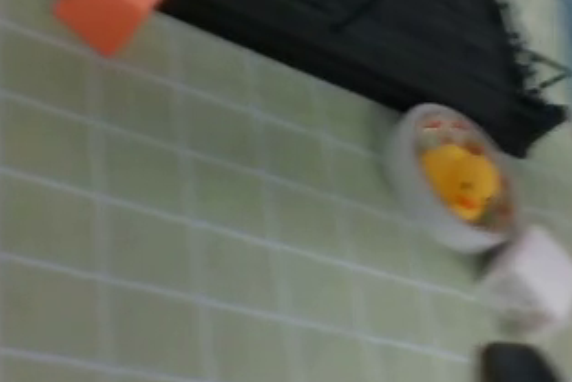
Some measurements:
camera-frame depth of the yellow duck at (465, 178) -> 24.2 in
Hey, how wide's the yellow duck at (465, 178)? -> 1.7 in
